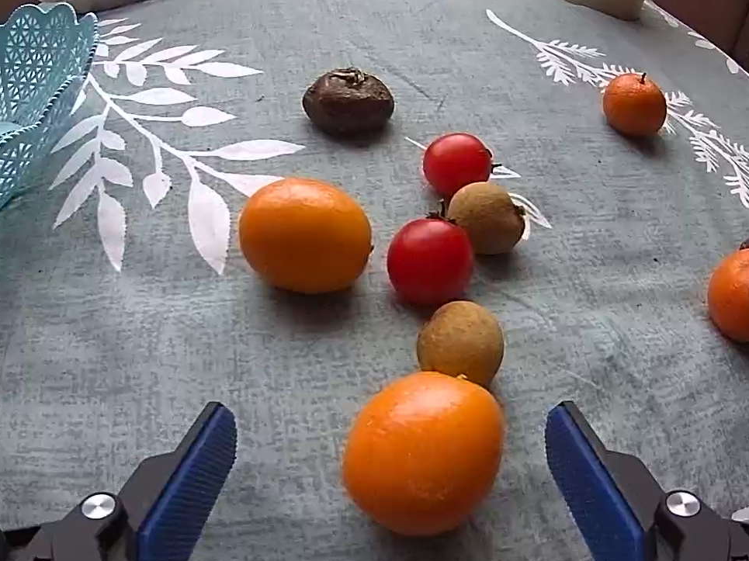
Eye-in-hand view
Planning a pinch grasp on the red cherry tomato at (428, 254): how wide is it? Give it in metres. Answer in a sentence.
The red cherry tomato at (428, 254) is roughly 0.028 m across.

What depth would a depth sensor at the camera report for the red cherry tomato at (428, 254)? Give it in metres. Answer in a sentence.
The red cherry tomato at (428, 254) sits 0.151 m from the camera.

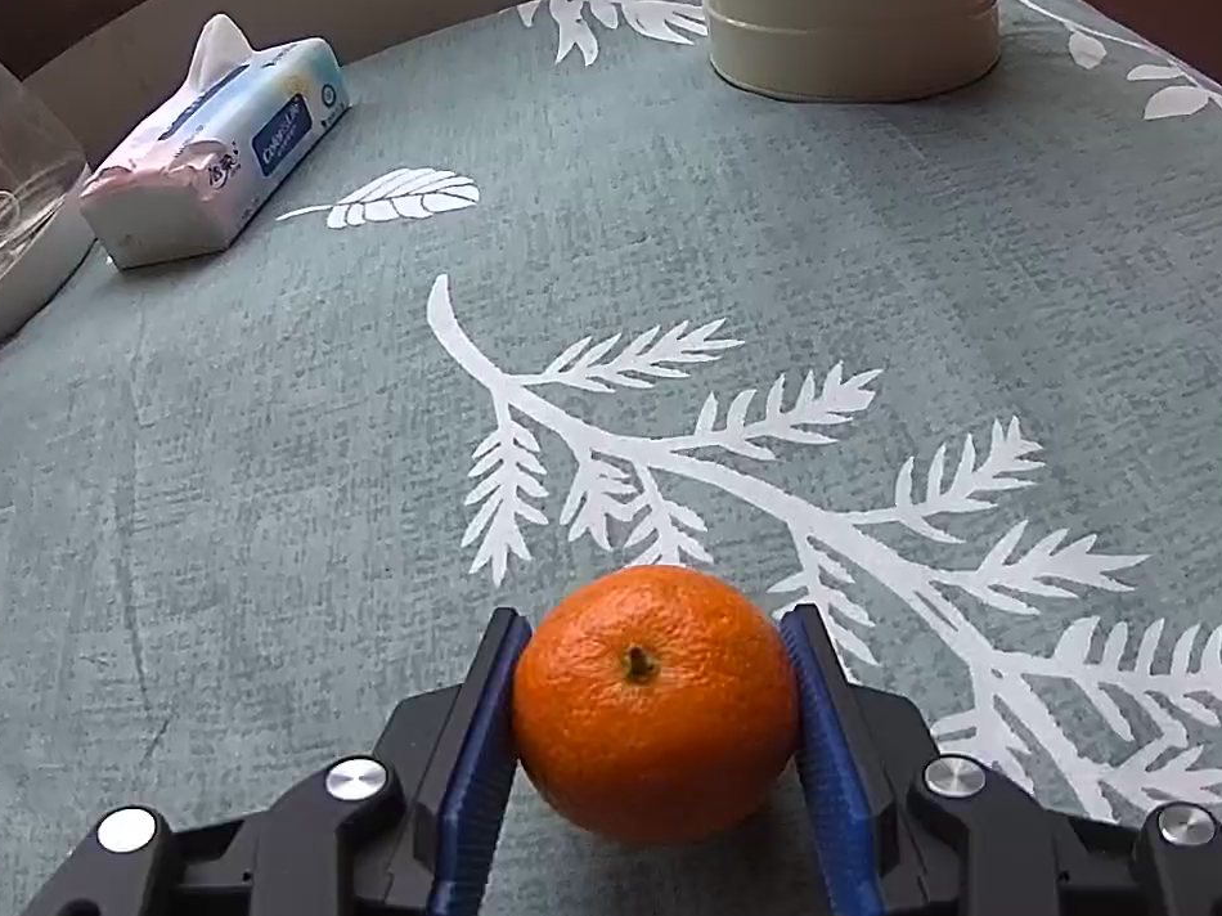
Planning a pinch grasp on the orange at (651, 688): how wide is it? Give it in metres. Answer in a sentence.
The orange at (651, 688) is roughly 0.036 m across.

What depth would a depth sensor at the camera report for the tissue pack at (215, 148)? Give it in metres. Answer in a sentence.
The tissue pack at (215, 148) sits 0.289 m from the camera.

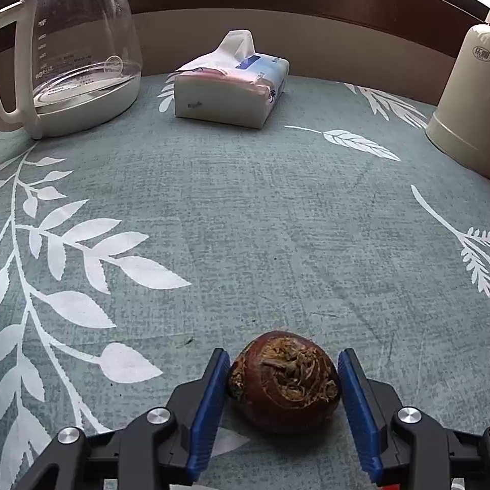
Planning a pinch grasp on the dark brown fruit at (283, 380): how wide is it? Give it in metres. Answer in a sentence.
The dark brown fruit at (283, 380) is roughly 0.038 m across.

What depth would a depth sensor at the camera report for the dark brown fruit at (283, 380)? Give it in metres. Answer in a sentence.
The dark brown fruit at (283, 380) sits 0.104 m from the camera.

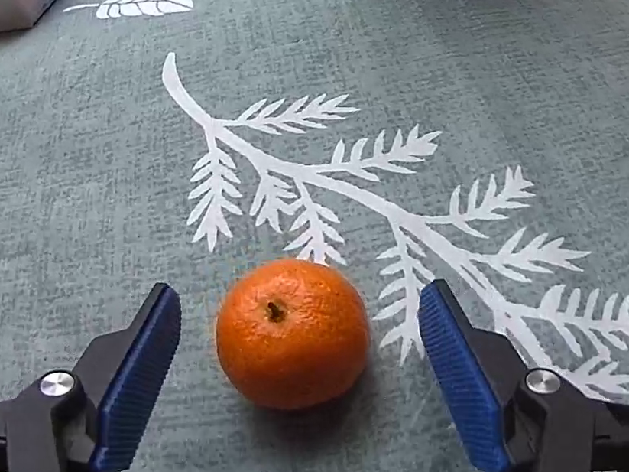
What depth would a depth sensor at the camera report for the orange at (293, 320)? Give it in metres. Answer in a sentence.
The orange at (293, 320) sits 0.105 m from the camera.

